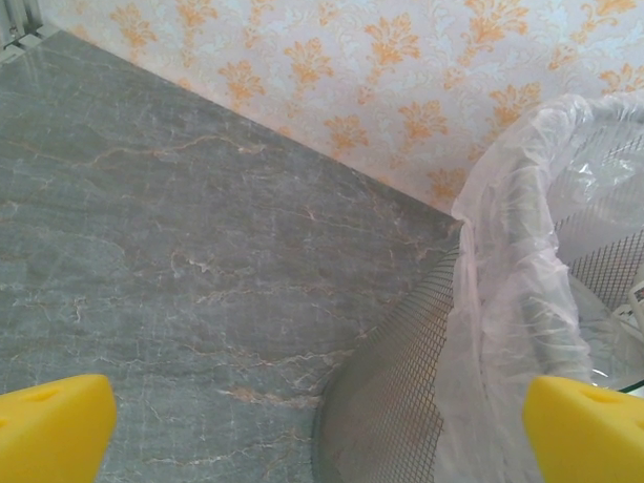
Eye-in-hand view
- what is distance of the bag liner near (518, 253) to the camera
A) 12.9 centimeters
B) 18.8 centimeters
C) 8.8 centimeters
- A
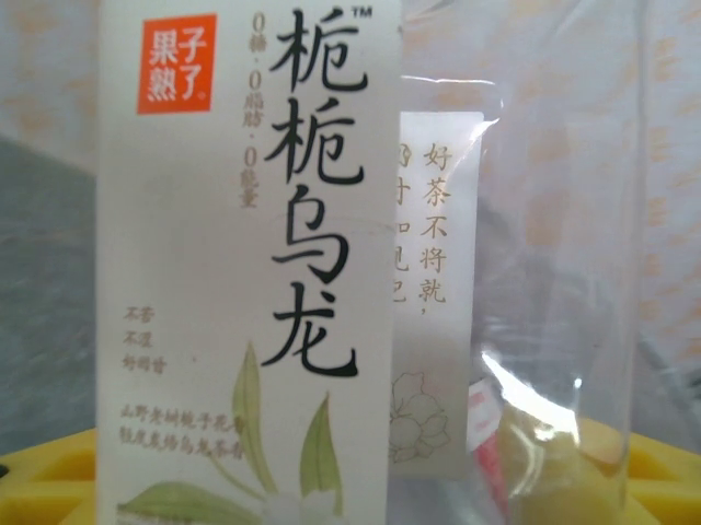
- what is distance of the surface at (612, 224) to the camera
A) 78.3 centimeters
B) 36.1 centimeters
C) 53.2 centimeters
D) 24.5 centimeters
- C
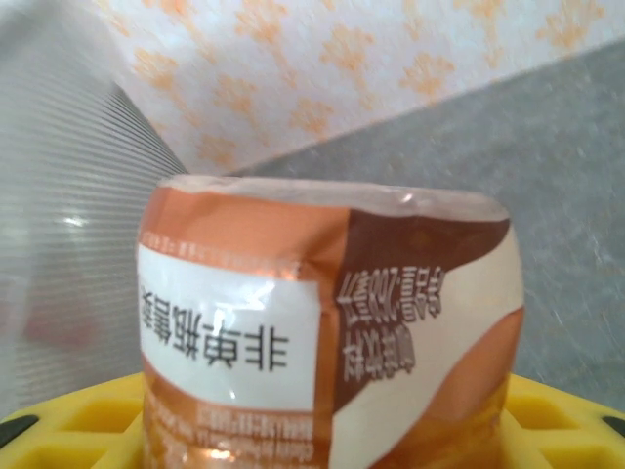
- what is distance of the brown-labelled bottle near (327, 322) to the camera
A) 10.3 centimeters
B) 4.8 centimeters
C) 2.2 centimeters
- B
